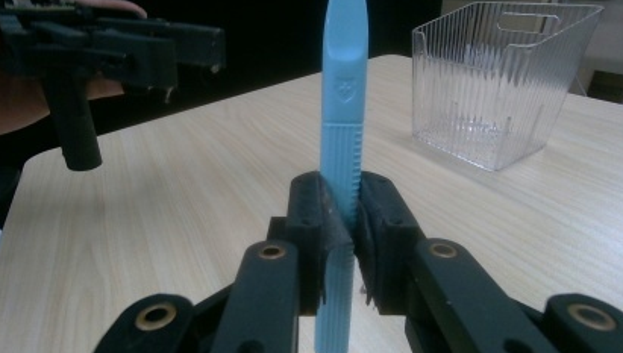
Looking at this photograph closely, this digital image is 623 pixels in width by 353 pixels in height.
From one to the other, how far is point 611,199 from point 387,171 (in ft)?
0.537

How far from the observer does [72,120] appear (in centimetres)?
22.3

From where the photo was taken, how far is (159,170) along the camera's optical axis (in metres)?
0.335

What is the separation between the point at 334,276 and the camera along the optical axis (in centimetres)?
9.2

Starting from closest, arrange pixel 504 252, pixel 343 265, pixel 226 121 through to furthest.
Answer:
pixel 343 265
pixel 504 252
pixel 226 121

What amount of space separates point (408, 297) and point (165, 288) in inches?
7.31

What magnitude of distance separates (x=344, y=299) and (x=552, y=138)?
0.325 m

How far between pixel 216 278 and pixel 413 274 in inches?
6.85

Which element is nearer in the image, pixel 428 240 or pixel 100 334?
pixel 428 240

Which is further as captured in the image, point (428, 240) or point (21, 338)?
point (21, 338)

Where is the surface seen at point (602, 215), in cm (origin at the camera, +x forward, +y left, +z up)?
(23.1, -20.4, -2.8)

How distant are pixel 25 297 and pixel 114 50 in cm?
17.7

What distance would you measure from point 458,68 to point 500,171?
95mm

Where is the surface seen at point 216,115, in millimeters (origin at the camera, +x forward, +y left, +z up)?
(440, 128, 81)

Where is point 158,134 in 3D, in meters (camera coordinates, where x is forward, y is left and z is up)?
(0.408, 0.191, 0.053)

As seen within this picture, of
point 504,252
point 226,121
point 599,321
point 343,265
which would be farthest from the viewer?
point 226,121

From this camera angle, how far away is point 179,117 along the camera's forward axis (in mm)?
445

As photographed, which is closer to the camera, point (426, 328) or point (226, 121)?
point (426, 328)

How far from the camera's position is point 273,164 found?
32.5 centimetres

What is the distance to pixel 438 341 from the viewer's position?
0.063 m

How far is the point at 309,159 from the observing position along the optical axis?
325 mm

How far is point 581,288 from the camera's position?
18.6 centimetres

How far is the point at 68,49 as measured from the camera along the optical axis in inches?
6.35
